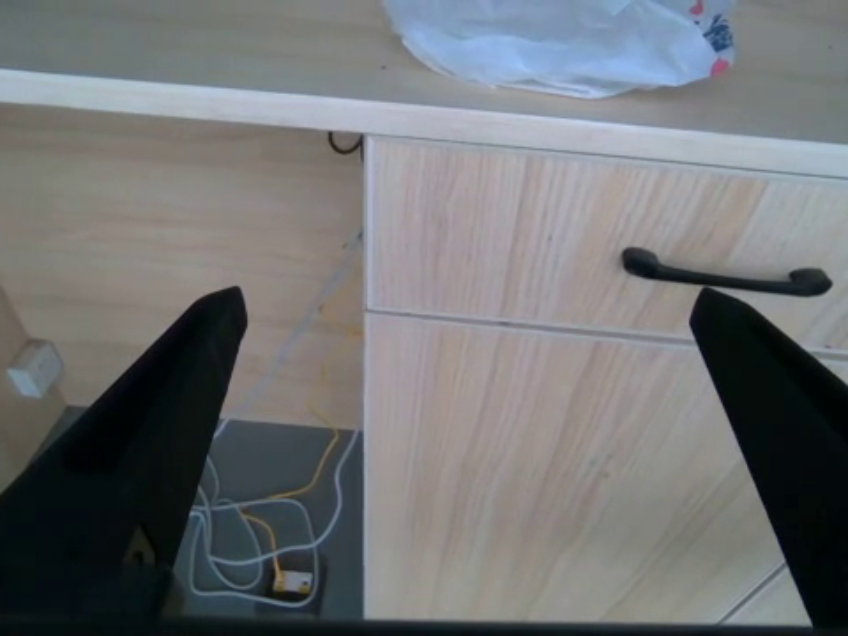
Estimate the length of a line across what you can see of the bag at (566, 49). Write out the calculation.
True span ≈ 18.4 cm
Endpoints: (410, 49), (732, 49)
Span in pixels = 732 − 410 = 322 px
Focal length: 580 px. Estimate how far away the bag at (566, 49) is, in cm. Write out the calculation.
Depth = focal length × true span ÷ span in pixels = 580 × 18.4 ÷ 322 = 33.1 cm
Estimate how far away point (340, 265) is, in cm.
98.9
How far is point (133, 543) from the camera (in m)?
0.077
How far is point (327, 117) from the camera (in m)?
0.313
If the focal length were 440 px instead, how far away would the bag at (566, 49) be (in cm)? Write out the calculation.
Depth = focal length × true span ÷ span in pixels = 440 × 18.4 ÷ 322 = 25.1 cm
